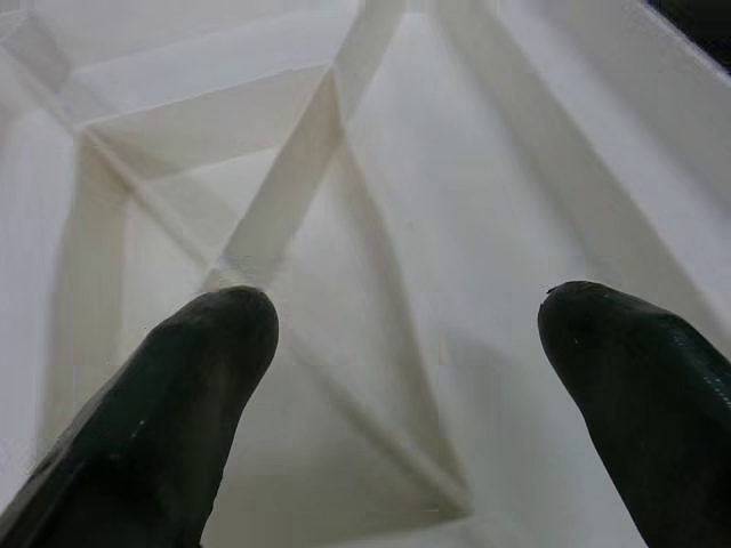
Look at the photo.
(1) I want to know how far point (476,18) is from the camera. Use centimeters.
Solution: Looks like 19.6 centimeters.
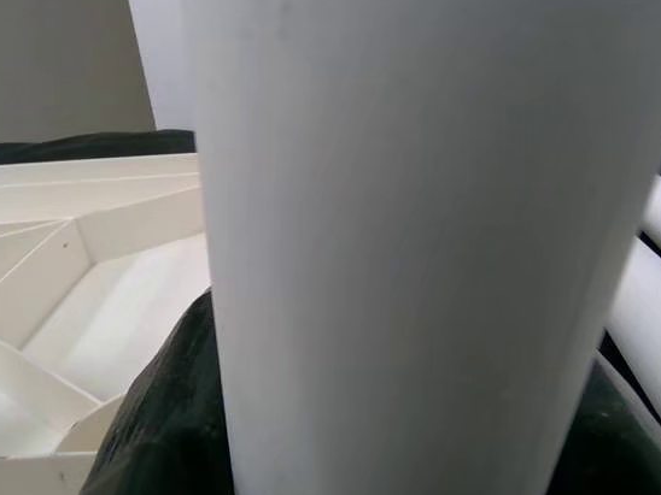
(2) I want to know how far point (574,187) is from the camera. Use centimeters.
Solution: Looks like 4.6 centimeters.
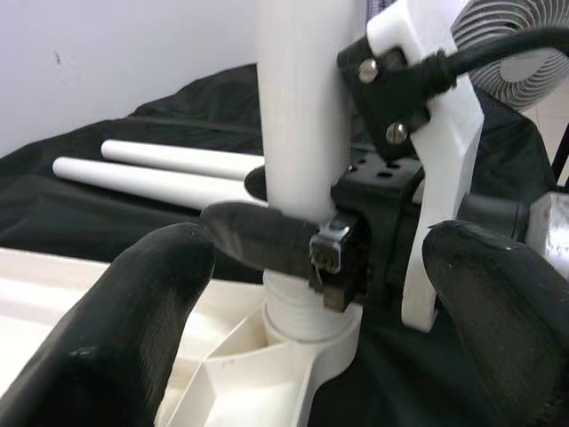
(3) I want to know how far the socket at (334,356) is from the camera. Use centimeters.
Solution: Looks like 18.7 centimeters.
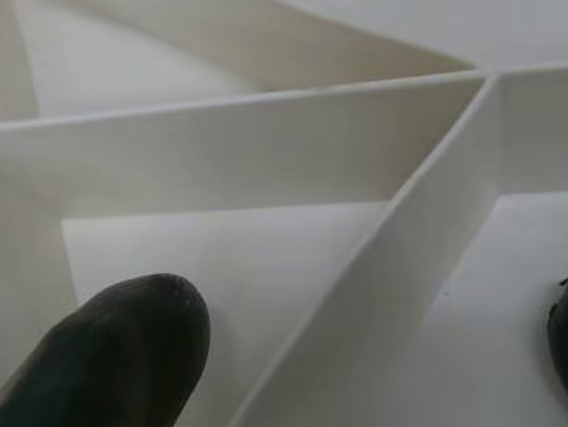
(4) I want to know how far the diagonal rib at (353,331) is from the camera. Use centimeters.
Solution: Looks like 9.3 centimeters.
